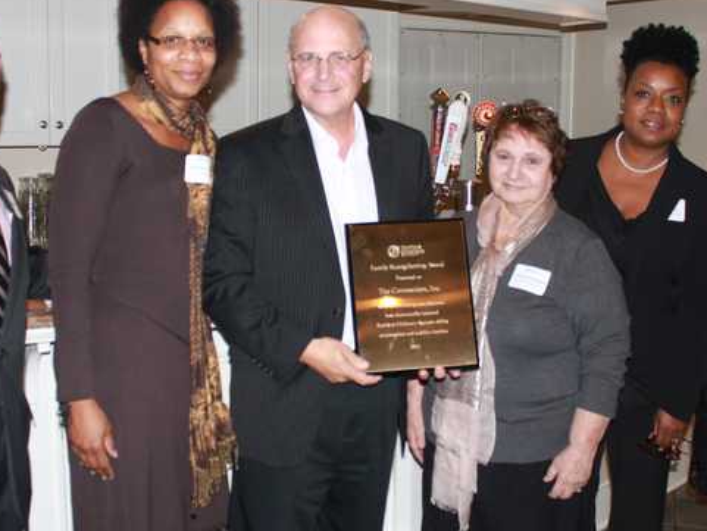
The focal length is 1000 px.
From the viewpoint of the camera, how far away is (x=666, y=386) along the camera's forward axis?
272cm

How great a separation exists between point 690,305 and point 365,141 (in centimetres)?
103

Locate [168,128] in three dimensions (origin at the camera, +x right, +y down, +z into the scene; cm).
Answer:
(-41, -30, 222)

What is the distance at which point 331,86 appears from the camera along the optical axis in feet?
7.20

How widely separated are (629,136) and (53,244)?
1.61m

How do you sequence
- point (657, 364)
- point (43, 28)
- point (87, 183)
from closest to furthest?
1. point (87, 183)
2. point (657, 364)
3. point (43, 28)

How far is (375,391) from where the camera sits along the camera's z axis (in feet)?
7.53

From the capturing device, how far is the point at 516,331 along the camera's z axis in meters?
2.26

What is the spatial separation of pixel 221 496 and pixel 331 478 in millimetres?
291

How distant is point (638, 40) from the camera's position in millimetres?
2844

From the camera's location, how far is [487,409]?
2281mm

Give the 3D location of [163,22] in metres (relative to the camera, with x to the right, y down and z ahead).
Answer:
(-0.42, -0.54, 2.21)

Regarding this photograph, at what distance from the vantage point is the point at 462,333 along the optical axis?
221cm

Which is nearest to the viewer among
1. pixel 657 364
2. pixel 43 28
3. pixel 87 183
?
pixel 87 183

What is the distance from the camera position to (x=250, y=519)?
231 centimetres

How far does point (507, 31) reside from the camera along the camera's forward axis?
22.6 feet

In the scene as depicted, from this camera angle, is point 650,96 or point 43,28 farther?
point 43,28

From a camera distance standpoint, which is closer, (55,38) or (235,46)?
(235,46)

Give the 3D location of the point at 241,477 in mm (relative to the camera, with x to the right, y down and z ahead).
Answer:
(-259, 491, 2322)

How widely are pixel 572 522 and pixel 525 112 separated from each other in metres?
0.97

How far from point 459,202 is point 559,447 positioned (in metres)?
1.58

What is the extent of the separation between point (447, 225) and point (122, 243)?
704 millimetres

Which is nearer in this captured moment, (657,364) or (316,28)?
(316,28)
